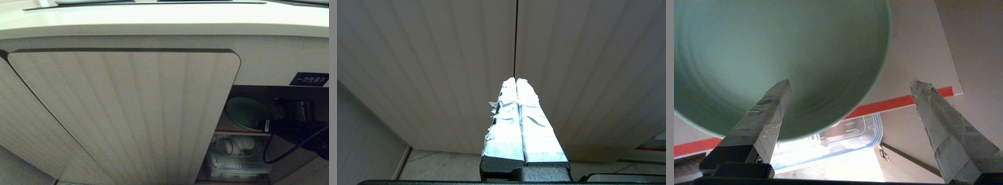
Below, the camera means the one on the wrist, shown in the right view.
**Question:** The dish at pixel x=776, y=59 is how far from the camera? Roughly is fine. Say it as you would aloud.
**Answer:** One hundred sixty-two millimetres.

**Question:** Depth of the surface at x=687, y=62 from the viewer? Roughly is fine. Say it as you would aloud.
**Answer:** One hundred forty-six millimetres.

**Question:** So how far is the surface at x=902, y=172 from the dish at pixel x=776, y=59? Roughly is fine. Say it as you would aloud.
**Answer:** Three hundred fifty-four millimetres.

